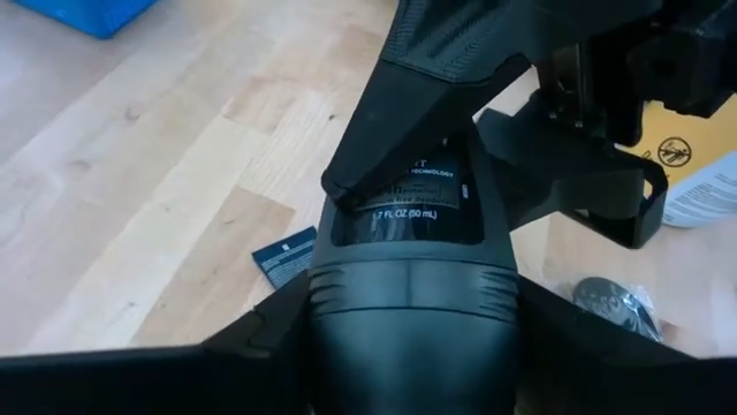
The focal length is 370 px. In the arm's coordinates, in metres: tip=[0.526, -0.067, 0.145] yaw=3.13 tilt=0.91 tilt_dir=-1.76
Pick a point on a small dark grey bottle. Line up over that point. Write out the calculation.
Small dark grey bottle: at (410, 219)
Spot straight below the gripper: (406, 276)
Error right in the image ≈ -0.009 m
Error up in the image ≈ 0.000 m
Image right, in the arm's axes = (cos(yaw), sin(yaw)) = (cos(3.13), sin(3.13)) = (-1.000, 0.012)
Image up, in the arm's axes = (-sin(yaw), cos(yaw)) = (-0.012, -1.000)
Move = error right × image right + error up × image up = -0.009 × (-1.000, 0.012) + 0.000 × (-0.012, -1.000) = (0.009, 0.000) m
Goal = tip + move = (0.526, -0.067) + (0.009, 0.000) = (0.535, -0.067) m
Length of the move = √(0.009² + 0.000²) = 0.009 m
Lined up to begin with (within 0.02 m)? 0.009 < 0.02, so yes
